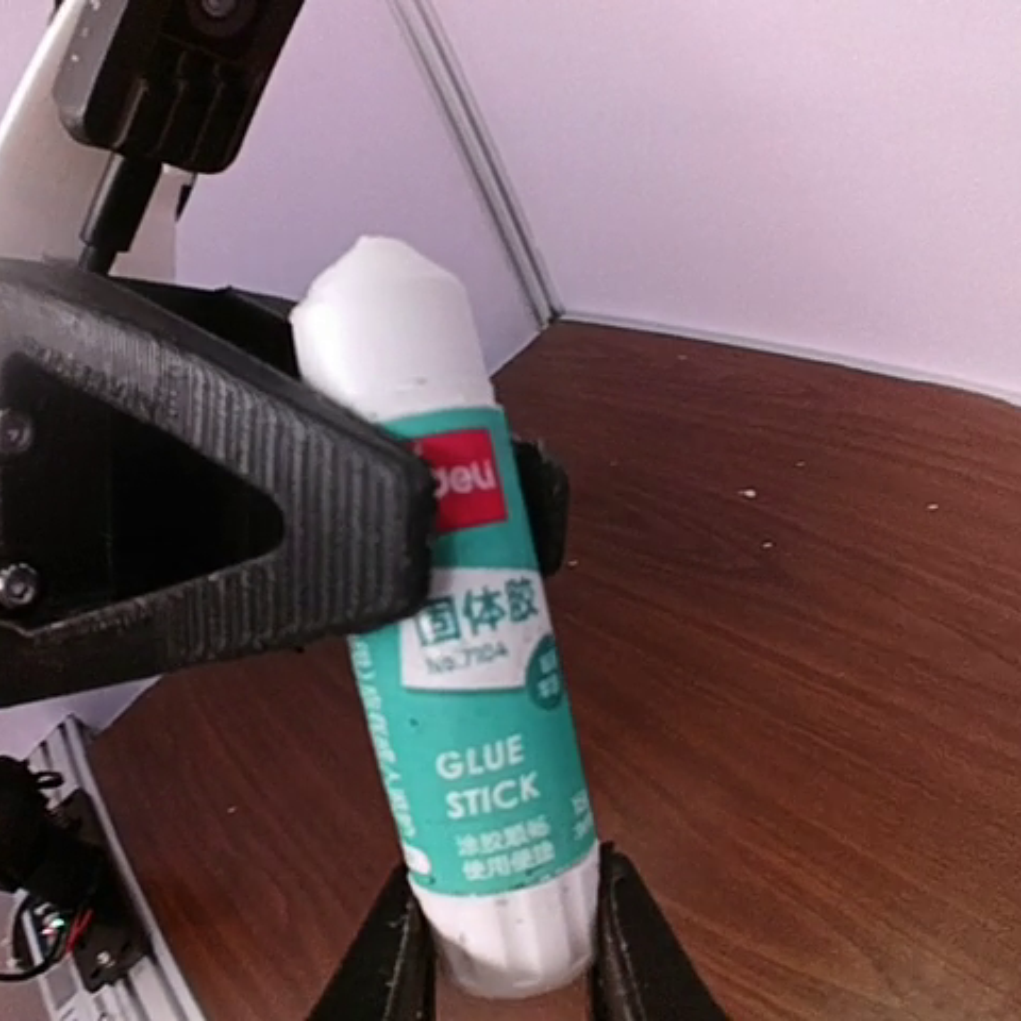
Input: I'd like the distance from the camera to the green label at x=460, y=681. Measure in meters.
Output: Around 0.072m
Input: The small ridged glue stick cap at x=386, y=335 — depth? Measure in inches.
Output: Around 2.9in
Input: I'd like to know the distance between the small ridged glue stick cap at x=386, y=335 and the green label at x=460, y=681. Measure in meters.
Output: Around 0.037m
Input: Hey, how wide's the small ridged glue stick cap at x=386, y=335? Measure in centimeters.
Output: Around 2.0cm
